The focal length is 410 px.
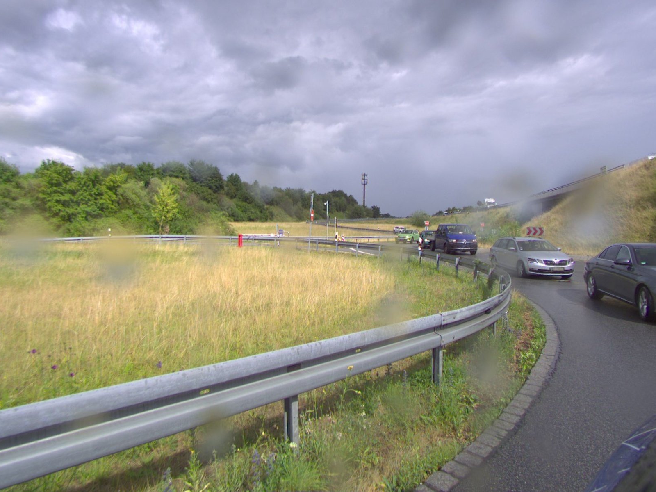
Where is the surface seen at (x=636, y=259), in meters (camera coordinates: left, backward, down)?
(-6.47, -8.90, 0.28)

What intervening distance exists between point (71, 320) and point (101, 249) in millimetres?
23567

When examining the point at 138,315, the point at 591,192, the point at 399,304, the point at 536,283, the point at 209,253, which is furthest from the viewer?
the point at 591,192

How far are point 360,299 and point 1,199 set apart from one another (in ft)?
166

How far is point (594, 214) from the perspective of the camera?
92.8 ft

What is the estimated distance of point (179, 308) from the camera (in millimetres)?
8787

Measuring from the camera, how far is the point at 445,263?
16.4 metres

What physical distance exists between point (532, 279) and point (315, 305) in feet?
32.6

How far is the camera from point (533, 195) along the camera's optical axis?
247 ft

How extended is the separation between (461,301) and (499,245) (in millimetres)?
9367

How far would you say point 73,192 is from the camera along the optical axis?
4759 cm

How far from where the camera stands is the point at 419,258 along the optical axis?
1996cm

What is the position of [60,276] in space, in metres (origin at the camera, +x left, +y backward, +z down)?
(11.53, -17.03, 1.29)

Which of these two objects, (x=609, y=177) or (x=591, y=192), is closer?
(x=591, y=192)

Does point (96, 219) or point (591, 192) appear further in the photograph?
point (96, 219)

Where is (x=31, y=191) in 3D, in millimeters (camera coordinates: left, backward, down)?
(35701, -47221, -6304)

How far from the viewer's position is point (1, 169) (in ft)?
152

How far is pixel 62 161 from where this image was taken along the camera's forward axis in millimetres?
52818

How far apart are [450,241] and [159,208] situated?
1405 inches

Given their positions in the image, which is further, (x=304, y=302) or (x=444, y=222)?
(x=444, y=222)

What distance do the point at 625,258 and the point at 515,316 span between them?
9.65 feet

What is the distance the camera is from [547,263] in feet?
48.4

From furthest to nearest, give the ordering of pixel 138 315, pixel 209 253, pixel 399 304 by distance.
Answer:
pixel 209 253 > pixel 399 304 > pixel 138 315
